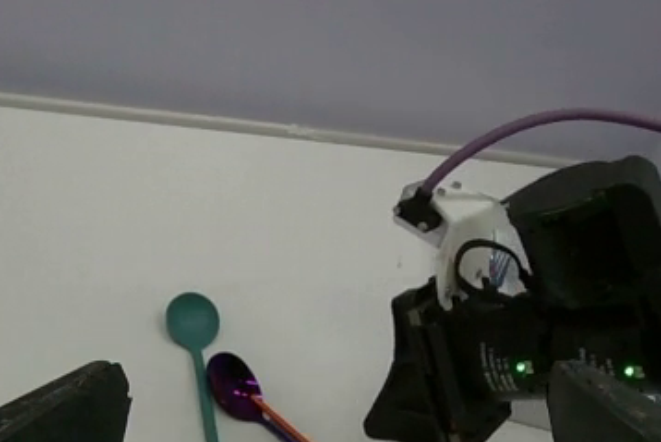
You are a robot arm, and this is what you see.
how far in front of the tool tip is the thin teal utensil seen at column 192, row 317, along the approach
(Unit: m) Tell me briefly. 0.25 m or so.
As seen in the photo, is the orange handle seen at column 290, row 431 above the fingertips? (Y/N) N.
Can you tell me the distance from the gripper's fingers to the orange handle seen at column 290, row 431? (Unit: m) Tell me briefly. roughly 0.37 m
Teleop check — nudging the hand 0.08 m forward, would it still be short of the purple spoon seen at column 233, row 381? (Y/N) Y.
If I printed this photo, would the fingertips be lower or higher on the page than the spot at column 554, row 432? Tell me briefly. The fingertips are higher in the photo.
